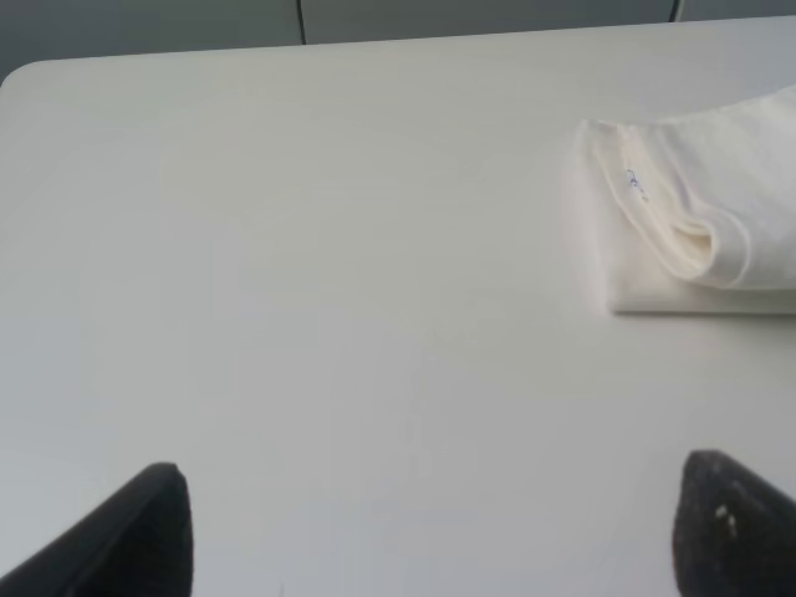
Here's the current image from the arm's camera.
how much do we shift the wrist sideways to center the fingers on the small printed label at pixel (636, 184) -> 0.155 m right
From the tips of the fingers, how far forward along the approach axis is the small printed label at pixel (636, 184)? -> 0.399 m
